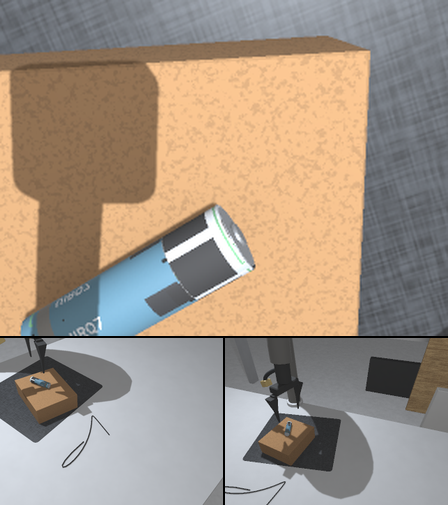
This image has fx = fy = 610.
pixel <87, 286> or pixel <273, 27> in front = pixel <87, 286>
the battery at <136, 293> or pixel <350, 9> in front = battery at <136, 293>
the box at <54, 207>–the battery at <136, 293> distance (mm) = 38
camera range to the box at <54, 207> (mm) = 179
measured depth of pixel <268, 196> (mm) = 180
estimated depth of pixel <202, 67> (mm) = 170
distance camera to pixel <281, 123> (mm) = 174
